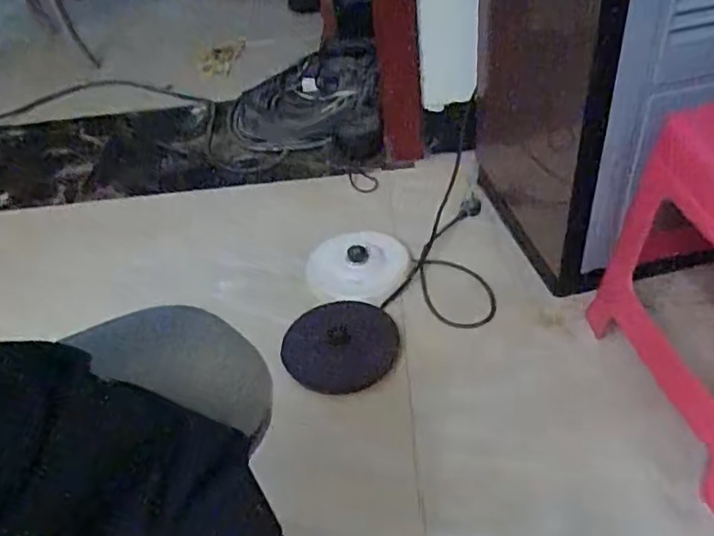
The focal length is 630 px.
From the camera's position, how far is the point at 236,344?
450mm

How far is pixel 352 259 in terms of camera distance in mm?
988

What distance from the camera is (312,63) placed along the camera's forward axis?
163.9 cm

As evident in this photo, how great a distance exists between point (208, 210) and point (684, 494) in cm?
92.4

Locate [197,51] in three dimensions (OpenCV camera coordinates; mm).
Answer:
(-453, -613, 1775)

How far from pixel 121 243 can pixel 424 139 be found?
2.078 ft

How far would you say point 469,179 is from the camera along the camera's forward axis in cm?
115.7

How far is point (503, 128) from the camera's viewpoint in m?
1.142

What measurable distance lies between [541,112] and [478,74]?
0.125 meters

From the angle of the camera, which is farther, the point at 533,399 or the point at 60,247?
the point at 60,247

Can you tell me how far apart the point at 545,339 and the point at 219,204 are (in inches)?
27.15

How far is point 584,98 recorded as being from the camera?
3.229 feet

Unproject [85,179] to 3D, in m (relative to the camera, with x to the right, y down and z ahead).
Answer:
(-0.610, -0.199, 1.405)

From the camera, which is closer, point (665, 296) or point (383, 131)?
point (665, 296)

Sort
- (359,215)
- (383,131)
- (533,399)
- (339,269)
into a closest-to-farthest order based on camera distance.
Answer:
1. (533,399)
2. (339,269)
3. (359,215)
4. (383,131)

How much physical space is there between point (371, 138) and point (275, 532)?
1.094 m

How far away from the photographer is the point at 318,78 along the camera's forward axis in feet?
5.179

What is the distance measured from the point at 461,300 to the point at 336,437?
0.958 ft

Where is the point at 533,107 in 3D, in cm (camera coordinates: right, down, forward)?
(30.2, -27.4, 106.8)

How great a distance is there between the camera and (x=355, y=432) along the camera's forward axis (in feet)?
2.467

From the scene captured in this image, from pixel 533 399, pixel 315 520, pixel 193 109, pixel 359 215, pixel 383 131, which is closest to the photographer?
pixel 315 520

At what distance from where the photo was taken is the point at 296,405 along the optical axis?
2.613 feet

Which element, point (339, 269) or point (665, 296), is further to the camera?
point (339, 269)
